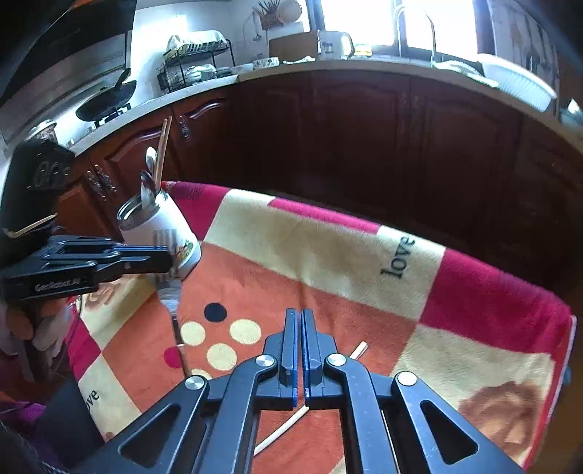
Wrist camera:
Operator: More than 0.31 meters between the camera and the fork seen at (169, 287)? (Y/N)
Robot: N
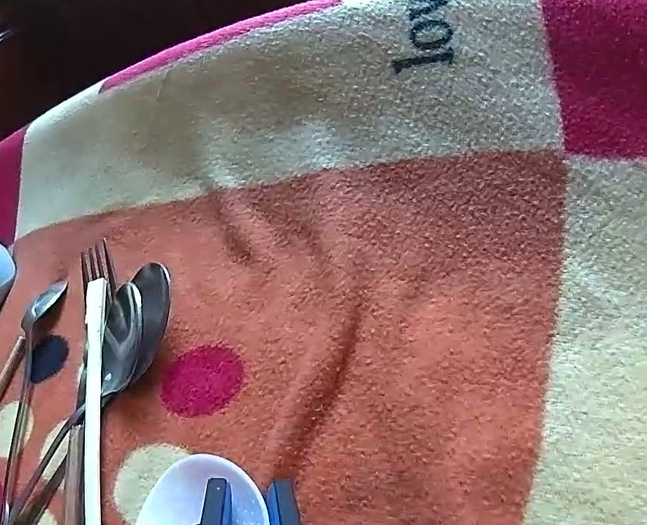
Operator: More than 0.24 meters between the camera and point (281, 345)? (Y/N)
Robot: N
